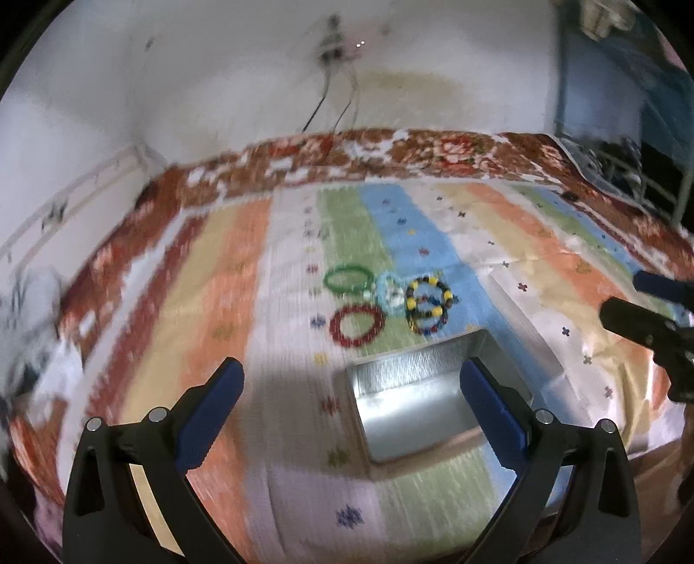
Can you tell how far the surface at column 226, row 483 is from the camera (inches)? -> 6.9 inches
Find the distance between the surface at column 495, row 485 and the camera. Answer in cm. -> 16.7 centimetres
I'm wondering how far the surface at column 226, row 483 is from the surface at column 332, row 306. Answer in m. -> 0.261 metres
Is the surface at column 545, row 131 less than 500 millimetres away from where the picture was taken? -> no
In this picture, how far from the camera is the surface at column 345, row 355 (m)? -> 0.303 metres
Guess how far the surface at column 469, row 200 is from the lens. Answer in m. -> 0.621 metres
